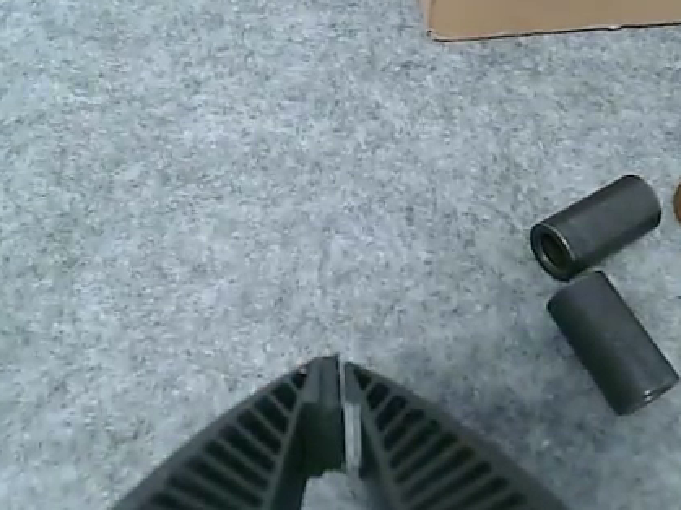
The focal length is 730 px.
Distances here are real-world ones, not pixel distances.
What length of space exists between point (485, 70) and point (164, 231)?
4.71 inches

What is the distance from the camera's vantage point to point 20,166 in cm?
22.7

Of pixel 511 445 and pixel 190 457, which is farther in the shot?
pixel 511 445

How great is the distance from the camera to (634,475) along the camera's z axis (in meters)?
0.179

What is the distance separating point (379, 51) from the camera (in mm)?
253

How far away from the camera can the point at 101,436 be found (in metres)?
0.185

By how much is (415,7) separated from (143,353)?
15.5cm

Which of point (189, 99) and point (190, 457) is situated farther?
point (189, 99)

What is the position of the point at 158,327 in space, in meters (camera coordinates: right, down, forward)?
(-0.049, 0.019, 0.200)

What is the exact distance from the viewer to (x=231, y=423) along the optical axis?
11.1cm

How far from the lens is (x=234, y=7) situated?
0.263 m

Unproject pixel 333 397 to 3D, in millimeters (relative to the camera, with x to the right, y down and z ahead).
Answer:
(-1, 23, 117)

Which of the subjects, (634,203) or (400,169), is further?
(400,169)

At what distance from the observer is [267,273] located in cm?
20.8

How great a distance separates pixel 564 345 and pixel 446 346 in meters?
0.032

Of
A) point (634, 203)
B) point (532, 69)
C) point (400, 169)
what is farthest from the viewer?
point (532, 69)

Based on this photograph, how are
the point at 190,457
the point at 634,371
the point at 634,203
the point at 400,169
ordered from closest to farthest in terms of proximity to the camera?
the point at 190,457 < the point at 634,371 < the point at 634,203 < the point at 400,169

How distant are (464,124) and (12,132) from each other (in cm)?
14.1

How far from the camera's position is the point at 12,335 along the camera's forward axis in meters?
0.199

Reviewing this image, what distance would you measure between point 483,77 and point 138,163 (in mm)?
116

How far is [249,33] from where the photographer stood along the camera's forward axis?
25.7cm

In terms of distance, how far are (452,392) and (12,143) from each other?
0.500 feet

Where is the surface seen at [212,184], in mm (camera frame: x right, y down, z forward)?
(-39, -21, 224)
